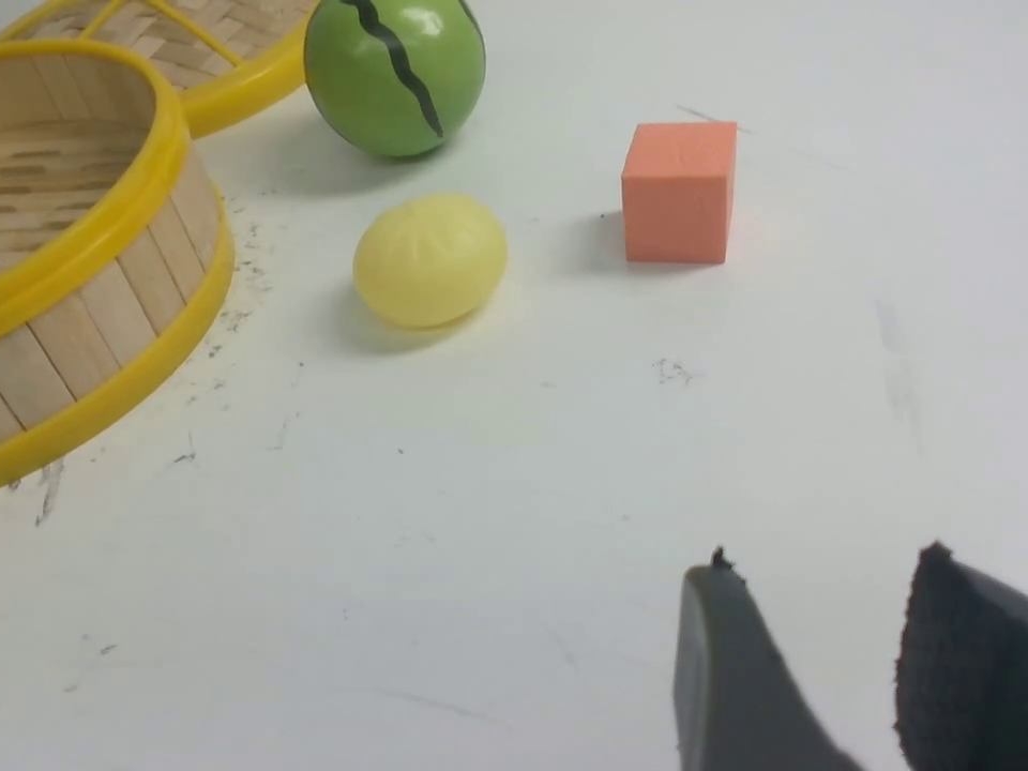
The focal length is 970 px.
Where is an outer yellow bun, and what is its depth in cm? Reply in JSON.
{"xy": [432, 247], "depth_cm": 31.0}
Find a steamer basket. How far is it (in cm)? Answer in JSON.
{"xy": [27, 292], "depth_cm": 29.5}
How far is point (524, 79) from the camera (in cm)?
44.3
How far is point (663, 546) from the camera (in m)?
0.250
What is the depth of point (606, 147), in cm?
38.7
